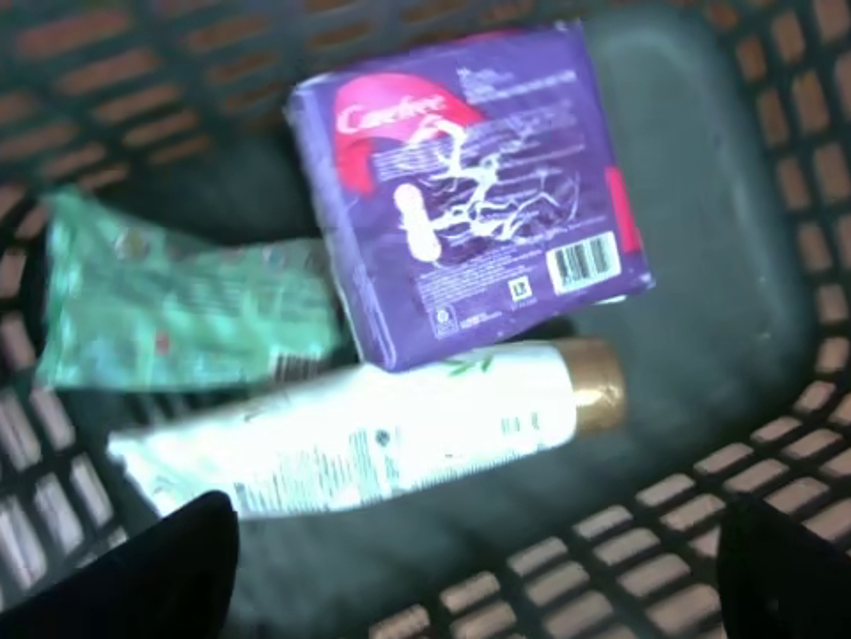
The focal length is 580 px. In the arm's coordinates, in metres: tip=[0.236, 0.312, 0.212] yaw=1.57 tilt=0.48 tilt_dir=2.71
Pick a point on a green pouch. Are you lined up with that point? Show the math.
Green pouch: at (185, 309)
Spot straight below the gripper: (388, 392)
Offset right in the image: about -0.083 m
Offset up in the image: about 0.034 m
Image right, in the arm's axes = (cos(yaw), sin(yaw)) = (cos(1.57), sin(1.57)) = (0.001, 1.000)
Image up, in the arm's axes = (-sin(yaw), cos(yaw)) = (-1.000, 0.001)
Move = offset right * image right + offset up * image up = -0.083 * (0.001, 1.000) + 0.034 * (-1.000, 0.001) = (-0.034, -0.083) m
Goal = tip + move = (0.236, 0.312) + (-0.034, -0.083) = (0.202, 0.229) m
Length of the move = sqrt((-0.034)^2 + (-0.083)^2) = 0.090 m
Lined up (within 0.02 m)? 0.090 >= 0.02, so no
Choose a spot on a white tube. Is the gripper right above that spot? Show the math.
White tube: at (360, 433)
Spot straight below the gripper: (388, 392)
Offset right in the image: about -0.012 m
Offset up in the image: about -0.018 m
Image right, in the arm's axes = (cos(yaw), sin(yaw)) = (cos(1.57), sin(1.57)) = (0.001, 1.000)
Image up, in the arm's axes = (-sin(yaw), cos(yaw)) = (-1.000, 0.001)
Move = offset right * image right + offset up * image up = -0.012 * (0.001, 1.000) + (-0.018) * (-1.000, 0.001) = (0.018, -0.012) m
Goal = tip + move = (0.236, 0.312) + (0.018, -0.012) = (0.254, 0.300) m
Length of the move = sqrt(0.018^2 + (-0.012)^2) = 0.022 m
Lined up (within 0.02 m)? 0.022 >= 0.02, so no
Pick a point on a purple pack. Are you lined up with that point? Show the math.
Purple pack: at (467, 187)
Spot straight below the gripper: (388, 392)
Offset right in the image: about 0.027 m
Offset up in the image: about 0.083 m
Image right, in the arm's axes = (cos(yaw), sin(yaw)) = (cos(1.57), sin(1.57)) = (0.001, 1.000)
Image up, in the arm's axes = (-sin(yaw), cos(yaw)) = (-1.000, 0.001)
Move = offset right * image right + offset up * image up = 0.027 * (0.001, 1.000) + 0.083 * (-1.000, 0.001) = (-0.083, 0.027) m
Goal = tip + move = (0.236, 0.312) + (-0.083, 0.027) = (0.153, 0.339) m
Length of the move = sqrt((-0.083)^2 + 0.027^2) = 0.087 m
Lined up (within 0.02 m)? 0.087 >= 0.02, so no
